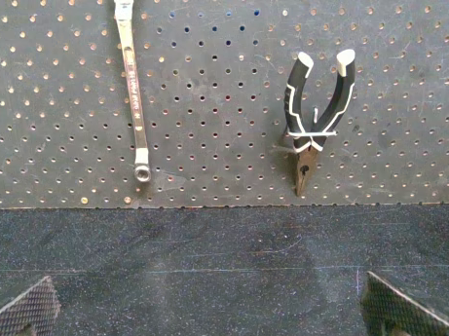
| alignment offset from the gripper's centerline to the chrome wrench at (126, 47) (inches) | left 3.2; up 2.0 |
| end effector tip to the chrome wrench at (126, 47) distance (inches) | 9.6 |
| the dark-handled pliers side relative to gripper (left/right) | right |
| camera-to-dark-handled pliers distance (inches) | 11.9 |
